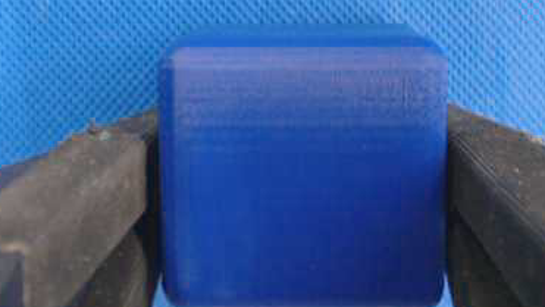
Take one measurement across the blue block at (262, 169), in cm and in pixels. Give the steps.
Real size ~ 4.0 cm
Opposite edges: (160, 169), (444, 169)
Size in the image = 444 - 160 = 284 px
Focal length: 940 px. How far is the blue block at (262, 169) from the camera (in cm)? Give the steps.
Depth = focal length * real size / size in the image = 940 * 4.0 / 284 = 13.2 cm
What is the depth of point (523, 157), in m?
0.124
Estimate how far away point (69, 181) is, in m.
0.118
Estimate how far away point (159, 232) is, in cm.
15.3
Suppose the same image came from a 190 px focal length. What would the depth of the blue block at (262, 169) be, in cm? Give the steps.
Depth = focal length * real size / size in the image = 190 * 4.0 / 284 = 2.7 cm
